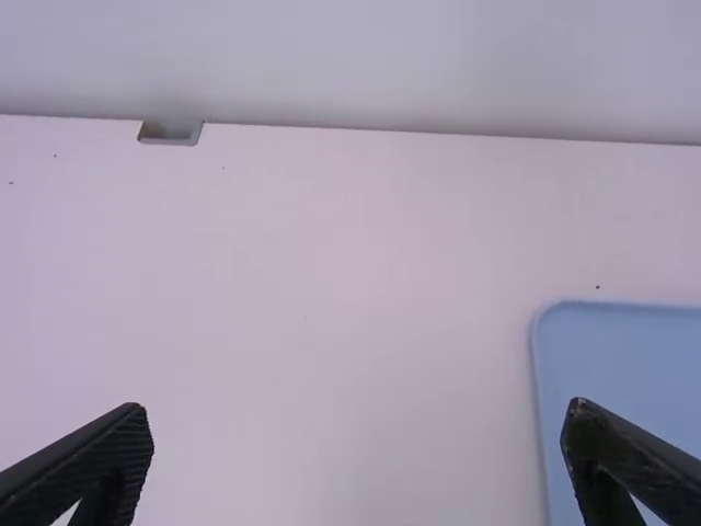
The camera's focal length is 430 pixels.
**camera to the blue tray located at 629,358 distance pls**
32.9 cm

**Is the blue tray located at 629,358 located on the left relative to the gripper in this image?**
no

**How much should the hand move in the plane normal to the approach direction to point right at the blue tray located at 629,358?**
right 21.3 cm; down 13.4 cm

